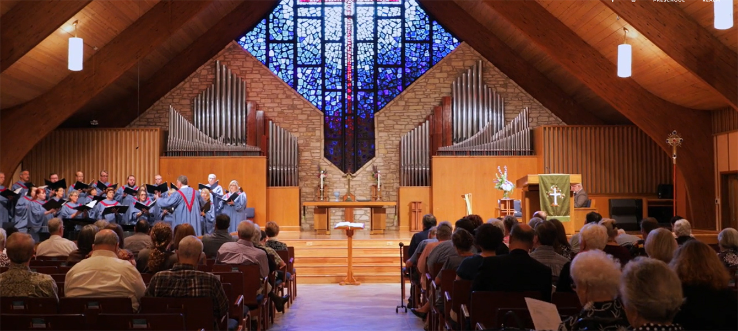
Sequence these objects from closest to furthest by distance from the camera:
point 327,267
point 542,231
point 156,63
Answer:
point 542,231
point 327,267
point 156,63

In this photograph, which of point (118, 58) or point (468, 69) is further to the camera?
point (468, 69)

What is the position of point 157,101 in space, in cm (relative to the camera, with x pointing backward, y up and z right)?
(-1628, 142, -469)

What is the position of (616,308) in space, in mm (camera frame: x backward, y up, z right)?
(-3166, -615, 1066)

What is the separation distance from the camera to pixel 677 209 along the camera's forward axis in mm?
14531

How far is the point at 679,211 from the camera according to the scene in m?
14.5

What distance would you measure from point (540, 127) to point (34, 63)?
9.79m

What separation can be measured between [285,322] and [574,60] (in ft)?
25.5

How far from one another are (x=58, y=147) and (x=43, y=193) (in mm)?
4108

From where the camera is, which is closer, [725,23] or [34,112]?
[725,23]

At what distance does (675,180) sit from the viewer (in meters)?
13.7

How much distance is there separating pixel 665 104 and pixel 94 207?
1016 centimetres

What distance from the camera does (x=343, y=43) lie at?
1698 centimetres

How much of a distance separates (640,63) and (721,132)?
212 cm

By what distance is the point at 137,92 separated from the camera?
633 inches

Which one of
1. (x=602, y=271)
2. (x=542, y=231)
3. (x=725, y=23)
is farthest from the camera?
(x=725, y=23)

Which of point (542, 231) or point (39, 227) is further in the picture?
point (39, 227)

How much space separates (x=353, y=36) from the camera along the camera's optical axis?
17.0m

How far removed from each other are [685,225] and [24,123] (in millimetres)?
11447

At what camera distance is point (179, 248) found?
453cm

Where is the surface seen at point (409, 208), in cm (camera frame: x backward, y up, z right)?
(-1570, -91, 86)

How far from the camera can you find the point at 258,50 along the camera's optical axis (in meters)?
16.8

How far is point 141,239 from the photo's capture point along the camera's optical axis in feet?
22.9
